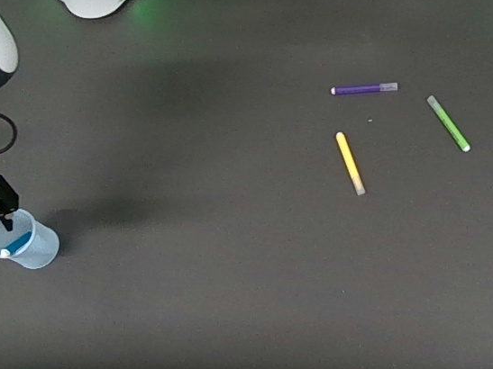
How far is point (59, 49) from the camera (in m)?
1.25
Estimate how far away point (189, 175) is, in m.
1.13
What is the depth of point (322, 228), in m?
1.08
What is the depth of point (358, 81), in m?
1.19
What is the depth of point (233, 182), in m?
1.13
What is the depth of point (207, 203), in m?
1.11
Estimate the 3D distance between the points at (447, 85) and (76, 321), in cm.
82.4
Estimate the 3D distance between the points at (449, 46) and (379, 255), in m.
0.46
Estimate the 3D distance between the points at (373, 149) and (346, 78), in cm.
16.4
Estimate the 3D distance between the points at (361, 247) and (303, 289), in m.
0.13
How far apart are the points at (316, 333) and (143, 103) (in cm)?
57.6
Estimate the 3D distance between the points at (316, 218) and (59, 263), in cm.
47.9
